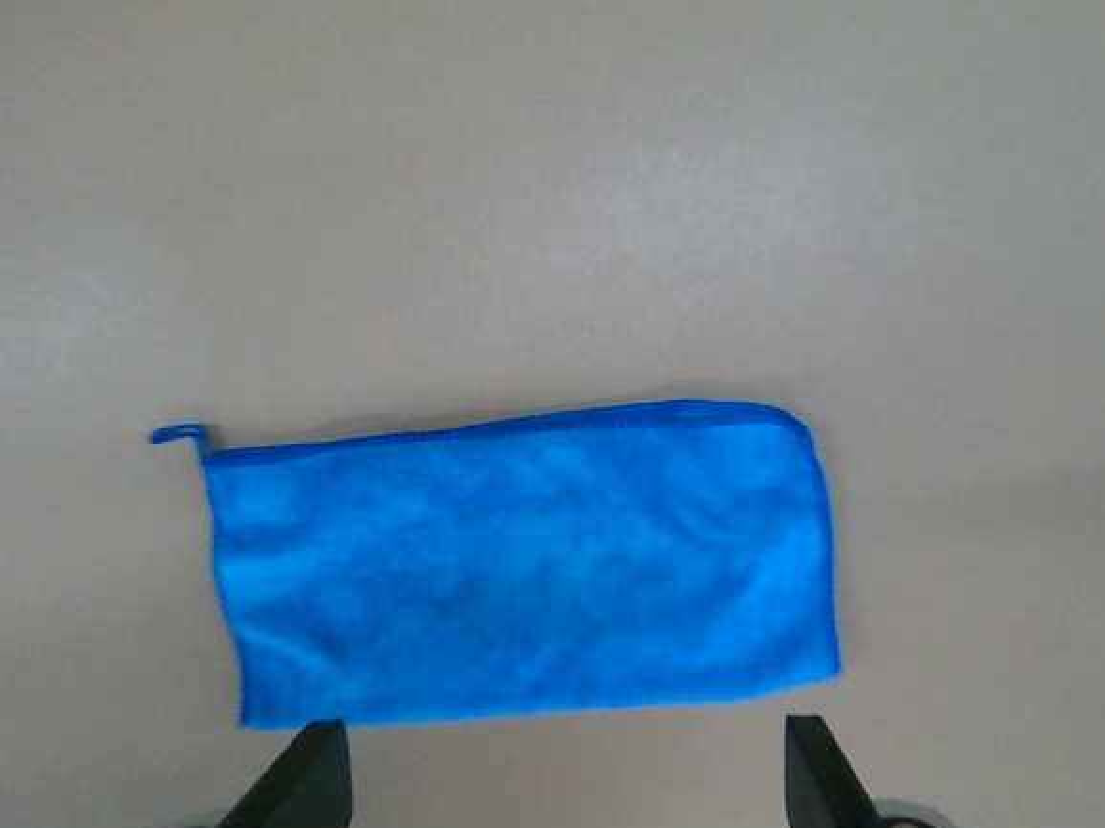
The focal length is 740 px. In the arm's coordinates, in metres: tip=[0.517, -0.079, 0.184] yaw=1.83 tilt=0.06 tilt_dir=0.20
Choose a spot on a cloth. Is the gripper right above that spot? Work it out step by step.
Cloth: at (626, 555)
Going straight down, the gripper lands at: (590, 519)
Offset right in the image ≈ 0.017 m
Offset up in the image ≈ -0.018 m
Image right, in the arm's axes = (cos(yaw), sin(yaw)) = (cos(1.83), sin(1.83)) = (-0.256, 0.967)
Image up, in the arm's axes = (-sin(yaw), cos(yaw)) = (-0.967, -0.256)
Move = offset right × image right + offset up × image up = 0.017 × (-0.256, 0.967) + (-0.018) × (-0.967, -0.256) = (0.013, 0.021) m
Goal = tip + move = (0.517, -0.079) + (0.013, 0.021) = (0.530, -0.058) m
Length of the move = √(0.013² + 0.021²) = 0.025 m
Lined up (within 0.02 m)? 0.025 ≥ 0.02, so no
